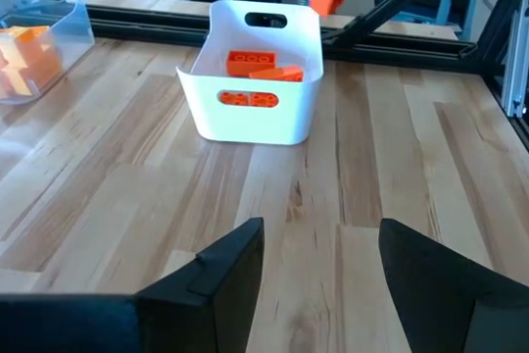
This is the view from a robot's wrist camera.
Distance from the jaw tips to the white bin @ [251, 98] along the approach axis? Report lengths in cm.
21 cm.
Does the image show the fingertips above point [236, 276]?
Yes.
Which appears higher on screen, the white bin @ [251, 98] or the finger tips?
The white bin @ [251, 98].
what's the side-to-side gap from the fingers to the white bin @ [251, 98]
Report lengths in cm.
6 cm to the left.
